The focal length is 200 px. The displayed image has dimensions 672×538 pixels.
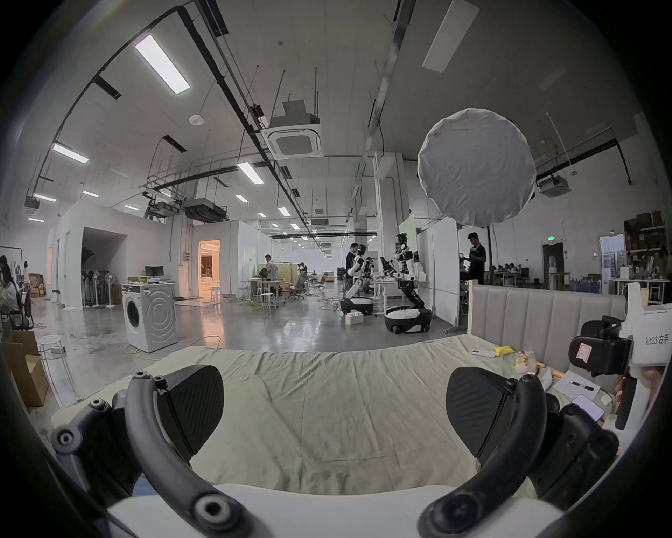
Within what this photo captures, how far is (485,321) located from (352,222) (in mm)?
7756

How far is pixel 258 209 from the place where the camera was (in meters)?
7.916

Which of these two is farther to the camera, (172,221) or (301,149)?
(172,221)

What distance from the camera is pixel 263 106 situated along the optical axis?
150.11 inches

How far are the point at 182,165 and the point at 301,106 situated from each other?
5133 millimetres

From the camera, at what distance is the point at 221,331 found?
2.998m

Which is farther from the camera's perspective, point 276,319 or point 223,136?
point 223,136

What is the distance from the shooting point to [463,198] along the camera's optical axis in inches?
44.84

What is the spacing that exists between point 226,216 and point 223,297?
10.541ft

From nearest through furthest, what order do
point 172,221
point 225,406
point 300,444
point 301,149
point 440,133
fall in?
point 300,444 → point 225,406 → point 440,133 → point 301,149 → point 172,221

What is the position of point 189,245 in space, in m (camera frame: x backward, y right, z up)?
(-6.539, -5.883, 0.976)

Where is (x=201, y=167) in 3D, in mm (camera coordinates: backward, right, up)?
(-5638, -4985, 3776)

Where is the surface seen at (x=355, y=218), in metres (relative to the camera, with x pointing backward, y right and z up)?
(-8.230, 0.791, 2.159)

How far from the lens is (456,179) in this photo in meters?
1.079

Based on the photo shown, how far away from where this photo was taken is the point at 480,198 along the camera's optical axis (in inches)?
41.93

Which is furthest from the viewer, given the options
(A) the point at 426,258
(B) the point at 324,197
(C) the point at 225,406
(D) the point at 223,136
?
(B) the point at 324,197

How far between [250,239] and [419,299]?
6789 millimetres

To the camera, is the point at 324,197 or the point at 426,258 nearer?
the point at 426,258

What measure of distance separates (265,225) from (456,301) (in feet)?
25.194

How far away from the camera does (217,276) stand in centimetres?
680.5

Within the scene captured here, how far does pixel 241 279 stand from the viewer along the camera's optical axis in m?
6.798

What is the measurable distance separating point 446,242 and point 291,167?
6.421m

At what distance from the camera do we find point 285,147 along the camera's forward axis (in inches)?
123.62
